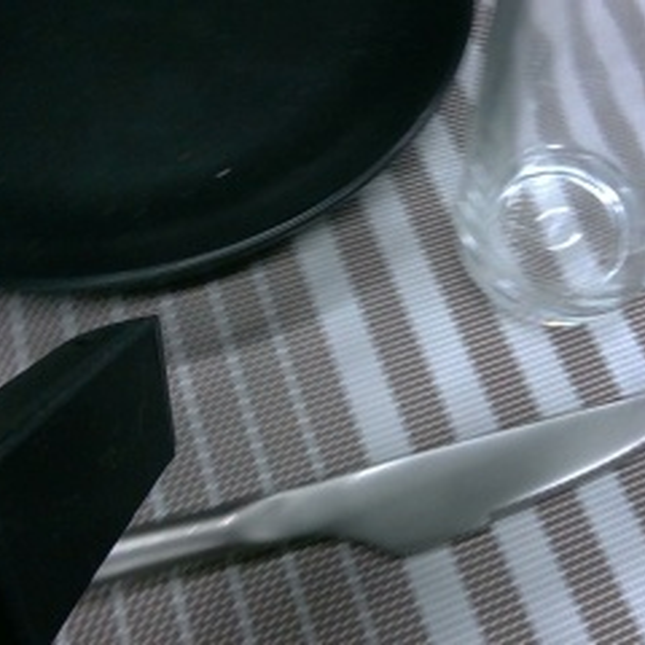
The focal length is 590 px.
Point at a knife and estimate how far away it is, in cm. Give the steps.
Position in the image: (425, 498)
Edge pixels: (403, 457), (427, 545)
Size in the image = √((427 − 403)² + (545 − 457)²) = 91 px
Real size ≈ 2.1 cm
Depth = focal length × real size ÷ size in the image = 590 × 2.1 ÷ 91 = 13.6 cm
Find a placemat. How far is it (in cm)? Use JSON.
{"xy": [350, 364], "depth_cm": 15.3}
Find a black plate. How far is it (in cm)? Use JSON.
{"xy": [87, 143], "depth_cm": 16.7}
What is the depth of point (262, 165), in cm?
16.2
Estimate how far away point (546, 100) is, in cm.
19.0
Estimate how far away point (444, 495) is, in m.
0.14
